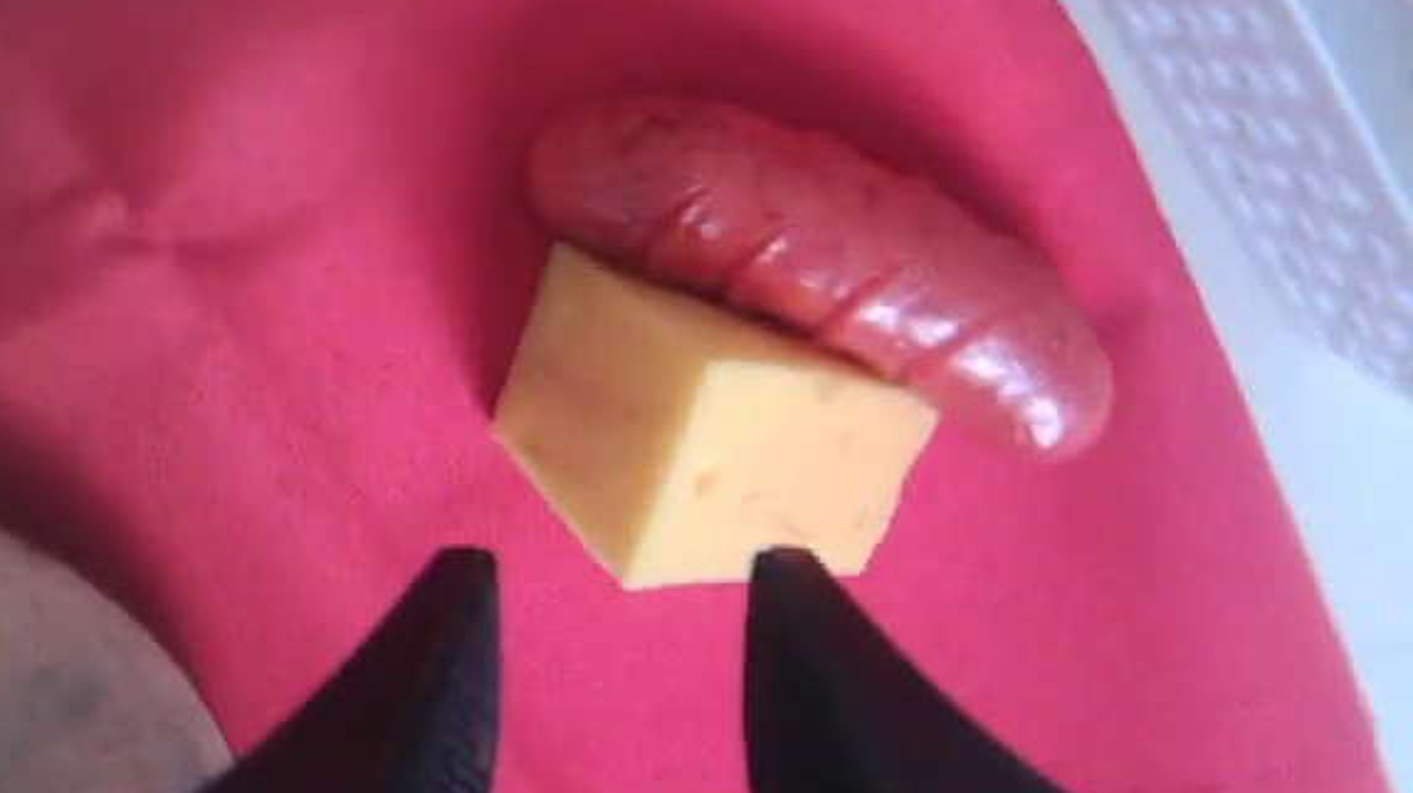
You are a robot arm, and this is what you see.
Q1. how wide would u say the sausage is
A1. 2.7cm.

Q2. I want to know how far the cheese wedge is from the camera.
A2. 15.6cm.

Q3. Need depth of the sausage from the camera.
A3. 16.7cm.

